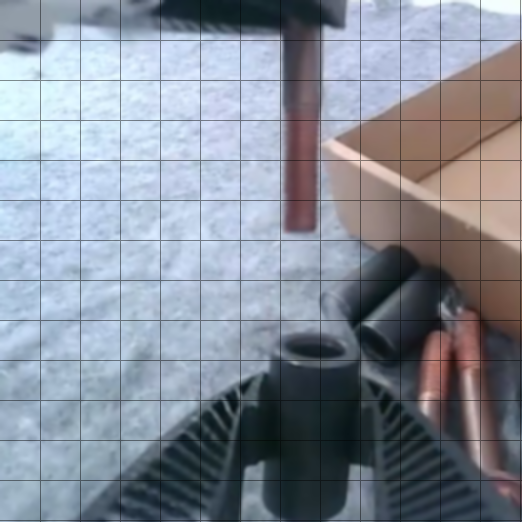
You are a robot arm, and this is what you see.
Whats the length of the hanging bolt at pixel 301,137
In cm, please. 4.6
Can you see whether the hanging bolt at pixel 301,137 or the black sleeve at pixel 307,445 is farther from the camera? hanging bolt
